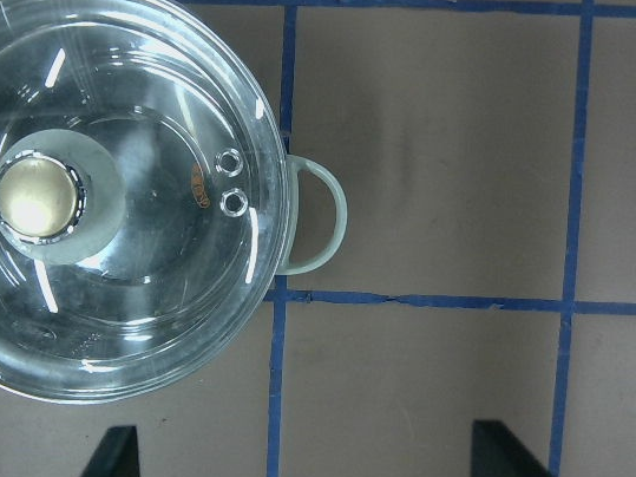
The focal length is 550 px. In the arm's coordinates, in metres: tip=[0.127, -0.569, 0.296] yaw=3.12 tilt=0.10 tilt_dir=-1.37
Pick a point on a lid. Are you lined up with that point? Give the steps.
Lid: pixel (87, 190)
Where the gripper would land: (285, 308)
Error right in the image ≈ -0.098 m
Error up in the image ≈ 0.084 m
Image right, in the arm's axes = (cos(yaw), sin(yaw)) = (cos(3.12), sin(3.12)) = (-1.000, 0.022)
Image up, in the arm's axes = (-sin(yaw), cos(yaw)) = (-0.022, -1.000)
Move = error right × image right + error up × image up = -0.098 × (-1.000, 0.022) + 0.084 × (-0.022, -1.000) = (0.096, -0.086) m
New position = tip + move = (0.127, -0.569) + (0.096, -0.086) = (0.223, -0.655) m
Length of the move = √(0.096² + (-0.086)²) = 0.129 m
Lined up (within 0.02 m)? 0.129 ≥ 0.02, so no
